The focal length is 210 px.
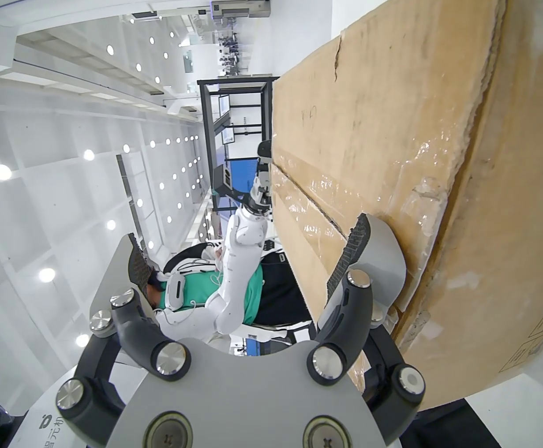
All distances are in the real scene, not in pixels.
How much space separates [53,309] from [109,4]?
162.47 inches

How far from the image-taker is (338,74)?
0.390 ft

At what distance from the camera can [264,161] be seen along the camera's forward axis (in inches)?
18.69

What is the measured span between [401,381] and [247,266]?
56.2 centimetres

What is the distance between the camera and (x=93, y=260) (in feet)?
10.80

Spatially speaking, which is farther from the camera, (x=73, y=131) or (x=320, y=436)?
(x=73, y=131)

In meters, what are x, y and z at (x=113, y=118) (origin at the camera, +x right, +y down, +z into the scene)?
(-3.126, -2.063, 3.770)

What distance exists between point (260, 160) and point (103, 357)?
458 mm

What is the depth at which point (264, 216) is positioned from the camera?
1.715 feet

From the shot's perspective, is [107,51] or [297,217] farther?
[107,51]

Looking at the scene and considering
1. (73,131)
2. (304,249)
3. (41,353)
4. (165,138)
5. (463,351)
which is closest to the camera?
(463,351)

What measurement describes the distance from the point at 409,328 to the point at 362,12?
18.08 inches

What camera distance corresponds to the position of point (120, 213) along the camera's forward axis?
388.0cm

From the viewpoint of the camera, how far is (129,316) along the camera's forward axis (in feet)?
0.23

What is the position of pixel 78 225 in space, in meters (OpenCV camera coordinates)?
(-3.063, 0.043, 3.062)

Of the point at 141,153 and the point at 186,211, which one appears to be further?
the point at 186,211

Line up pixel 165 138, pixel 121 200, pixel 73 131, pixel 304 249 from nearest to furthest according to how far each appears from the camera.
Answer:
1. pixel 304 249
2. pixel 73 131
3. pixel 121 200
4. pixel 165 138

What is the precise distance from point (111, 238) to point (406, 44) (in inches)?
184.11

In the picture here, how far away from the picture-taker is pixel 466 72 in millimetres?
52

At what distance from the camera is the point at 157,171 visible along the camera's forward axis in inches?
193.86

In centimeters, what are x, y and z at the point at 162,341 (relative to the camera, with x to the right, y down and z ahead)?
(-3.3, 3.6, 6.2)

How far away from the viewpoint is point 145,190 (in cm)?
453.7

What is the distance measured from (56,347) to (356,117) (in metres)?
4.34
